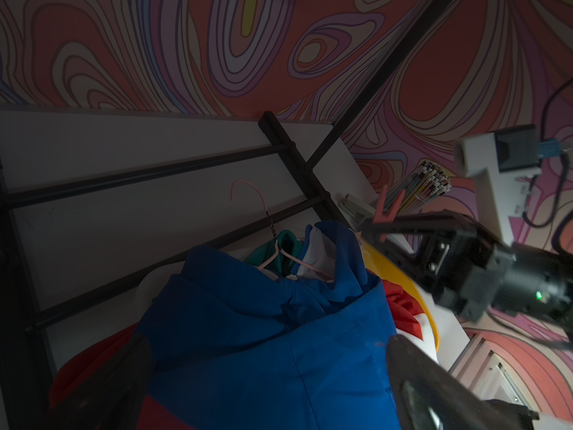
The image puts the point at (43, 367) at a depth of 9.2 inches.
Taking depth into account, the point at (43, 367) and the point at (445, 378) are 14.1 inches apart.
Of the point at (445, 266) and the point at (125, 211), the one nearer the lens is the point at (445, 266).
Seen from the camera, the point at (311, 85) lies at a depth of 28.2 inches.
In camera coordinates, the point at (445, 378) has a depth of 2.9 inches.
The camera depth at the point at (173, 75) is 19.4 inches.
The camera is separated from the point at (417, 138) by 28.3 inches.
